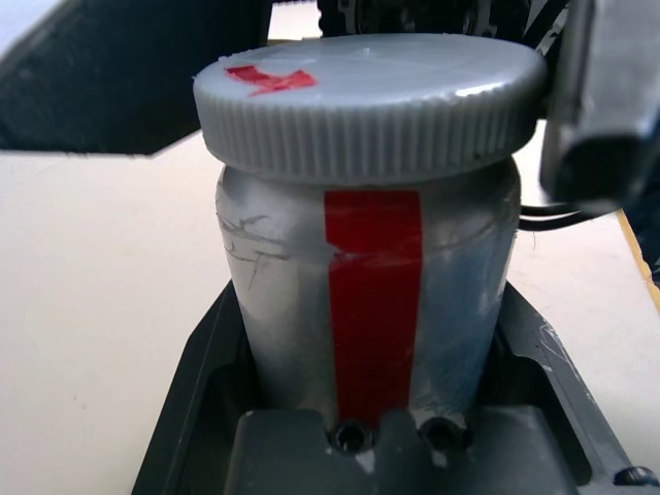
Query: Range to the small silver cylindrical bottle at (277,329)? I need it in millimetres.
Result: 76 millimetres
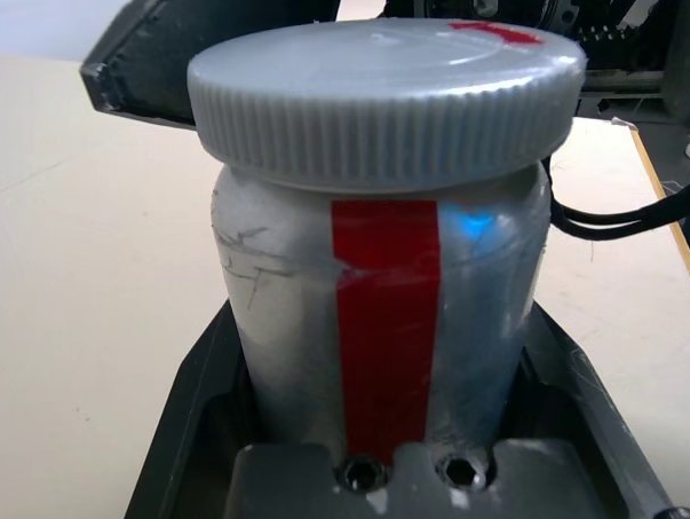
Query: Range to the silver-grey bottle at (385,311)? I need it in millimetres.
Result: 66 millimetres
